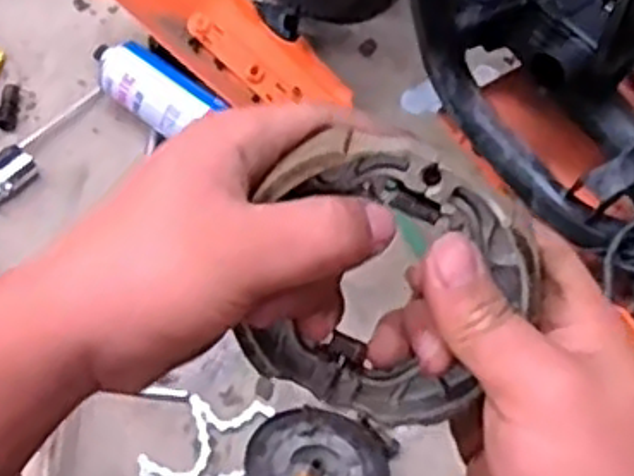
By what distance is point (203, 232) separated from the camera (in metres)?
0.300

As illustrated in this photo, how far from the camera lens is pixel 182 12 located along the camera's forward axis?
1.063 m

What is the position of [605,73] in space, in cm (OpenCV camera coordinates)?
(21.7, -12.5, 73.0)

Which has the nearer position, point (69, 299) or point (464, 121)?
point (69, 299)

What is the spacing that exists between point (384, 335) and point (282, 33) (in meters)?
0.794

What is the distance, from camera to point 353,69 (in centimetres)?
112.6

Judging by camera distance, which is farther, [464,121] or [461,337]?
[464,121]

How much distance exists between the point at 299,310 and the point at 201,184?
56 millimetres

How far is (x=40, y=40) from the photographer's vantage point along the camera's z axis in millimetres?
1126

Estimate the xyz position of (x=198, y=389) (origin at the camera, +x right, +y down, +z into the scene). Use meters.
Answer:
(-0.118, 0.150, 0.949)

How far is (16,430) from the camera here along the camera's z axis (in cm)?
31.6

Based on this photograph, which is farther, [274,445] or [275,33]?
[275,33]

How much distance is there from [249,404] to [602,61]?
46.2 centimetres

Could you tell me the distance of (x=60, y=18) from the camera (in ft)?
3.736

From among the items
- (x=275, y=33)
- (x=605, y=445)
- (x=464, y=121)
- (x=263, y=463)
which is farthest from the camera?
(x=275, y=33)

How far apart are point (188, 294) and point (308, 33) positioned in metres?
0.865

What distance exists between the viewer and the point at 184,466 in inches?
35.91

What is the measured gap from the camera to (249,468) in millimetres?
879

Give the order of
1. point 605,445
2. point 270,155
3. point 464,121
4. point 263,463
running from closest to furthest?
point 605,445
point 270,155
point 464,121
point 263,463

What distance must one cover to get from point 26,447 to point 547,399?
174 mm

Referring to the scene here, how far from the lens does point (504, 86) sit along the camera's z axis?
852 millimetres

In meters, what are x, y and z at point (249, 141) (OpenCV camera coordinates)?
(-0.023, -0.033, 0.322)

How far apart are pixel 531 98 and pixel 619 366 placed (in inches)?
22.45
